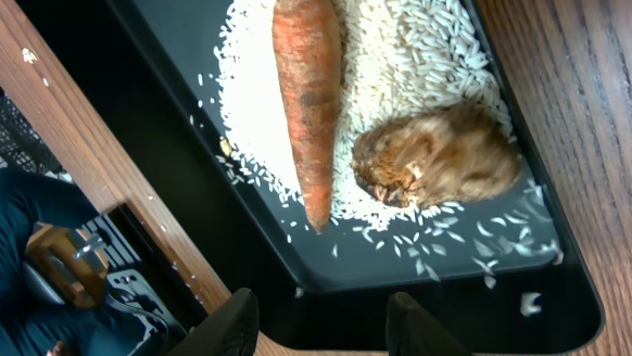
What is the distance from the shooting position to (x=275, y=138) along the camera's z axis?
0.196 metres

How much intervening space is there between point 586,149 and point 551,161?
12mm

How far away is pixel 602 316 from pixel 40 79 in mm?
382

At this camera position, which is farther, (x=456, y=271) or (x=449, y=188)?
(x=456, y=271)

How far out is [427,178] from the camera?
0.466 ft

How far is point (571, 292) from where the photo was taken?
0.142 meters

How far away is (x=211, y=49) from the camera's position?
7.40 inches

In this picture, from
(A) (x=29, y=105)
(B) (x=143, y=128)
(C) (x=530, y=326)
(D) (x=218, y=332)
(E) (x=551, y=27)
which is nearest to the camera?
(D) (x=218, y=332)

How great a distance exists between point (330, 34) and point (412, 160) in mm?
59

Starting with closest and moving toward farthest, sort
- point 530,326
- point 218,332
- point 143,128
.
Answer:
point 218,332
point 530,326
point 143,128

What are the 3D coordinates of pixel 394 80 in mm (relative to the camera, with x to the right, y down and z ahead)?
(33, -41, 147)

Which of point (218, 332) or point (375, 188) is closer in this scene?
point (218, 332)

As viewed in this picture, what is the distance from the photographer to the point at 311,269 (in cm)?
23.9

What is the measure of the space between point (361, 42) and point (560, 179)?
0.327ft

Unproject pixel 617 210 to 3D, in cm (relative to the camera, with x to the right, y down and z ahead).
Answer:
(12.0, 1.3, 13.6)

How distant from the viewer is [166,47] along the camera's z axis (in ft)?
0.665

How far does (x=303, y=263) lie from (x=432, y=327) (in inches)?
6.84

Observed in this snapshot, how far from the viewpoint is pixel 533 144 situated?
0.138 meters

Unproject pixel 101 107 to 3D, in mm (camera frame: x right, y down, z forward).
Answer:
(-117, -38, 193)

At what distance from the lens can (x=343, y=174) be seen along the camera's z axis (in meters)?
0.186

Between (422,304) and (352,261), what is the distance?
4.9 centimetres

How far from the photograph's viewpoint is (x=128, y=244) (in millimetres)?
314

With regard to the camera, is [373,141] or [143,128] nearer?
[373,141]
